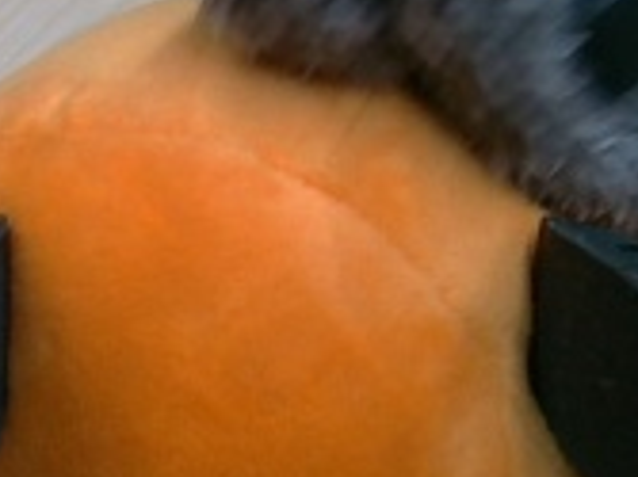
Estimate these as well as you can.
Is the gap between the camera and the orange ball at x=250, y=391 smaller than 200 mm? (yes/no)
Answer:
yes
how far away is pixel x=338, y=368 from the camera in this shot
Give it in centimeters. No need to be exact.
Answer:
about 8 cm
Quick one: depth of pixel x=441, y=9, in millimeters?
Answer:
about 93 mm
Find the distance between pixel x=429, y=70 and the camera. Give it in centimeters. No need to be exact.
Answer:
about 10 cm
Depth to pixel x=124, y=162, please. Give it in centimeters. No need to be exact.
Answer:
about 8 cm
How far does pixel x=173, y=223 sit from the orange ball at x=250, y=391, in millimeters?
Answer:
about 18 mm
